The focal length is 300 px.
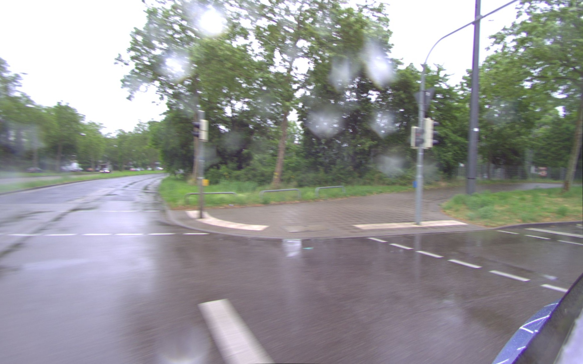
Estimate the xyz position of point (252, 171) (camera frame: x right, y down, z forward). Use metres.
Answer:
(-2.68, -0.51, 23.03)

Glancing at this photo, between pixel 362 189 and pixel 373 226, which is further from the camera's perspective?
pixel 362 189

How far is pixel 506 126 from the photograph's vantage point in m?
23.3

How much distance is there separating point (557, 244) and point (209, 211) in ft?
32.4

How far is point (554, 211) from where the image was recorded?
11.1 m

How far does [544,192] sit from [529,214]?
8.24 meters

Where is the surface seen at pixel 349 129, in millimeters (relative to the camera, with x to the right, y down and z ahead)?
(5248, -4006, 25491)

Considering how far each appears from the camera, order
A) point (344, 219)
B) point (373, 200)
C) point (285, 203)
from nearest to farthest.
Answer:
point (344, 219) → point (285, 203) → point (373, 200)

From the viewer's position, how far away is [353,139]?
795 inches

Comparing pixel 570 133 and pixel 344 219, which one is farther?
pixel 570 133

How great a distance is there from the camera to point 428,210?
1133cm

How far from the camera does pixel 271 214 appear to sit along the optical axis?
1005cm

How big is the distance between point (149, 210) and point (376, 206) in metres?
8.59

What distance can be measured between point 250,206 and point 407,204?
21.1 feet

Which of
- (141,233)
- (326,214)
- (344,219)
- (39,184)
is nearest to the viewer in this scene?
(141,233)

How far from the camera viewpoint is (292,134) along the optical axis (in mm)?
72237

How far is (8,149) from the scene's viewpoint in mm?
65938

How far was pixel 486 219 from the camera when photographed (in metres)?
9.71

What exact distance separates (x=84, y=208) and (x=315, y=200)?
887cm

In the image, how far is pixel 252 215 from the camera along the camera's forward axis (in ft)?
32.2

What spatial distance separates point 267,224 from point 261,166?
15280mm

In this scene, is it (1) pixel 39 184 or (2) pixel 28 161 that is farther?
(2) pixel 28 161

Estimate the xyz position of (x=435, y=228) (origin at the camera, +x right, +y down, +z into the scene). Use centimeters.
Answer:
(420, 136, 856)
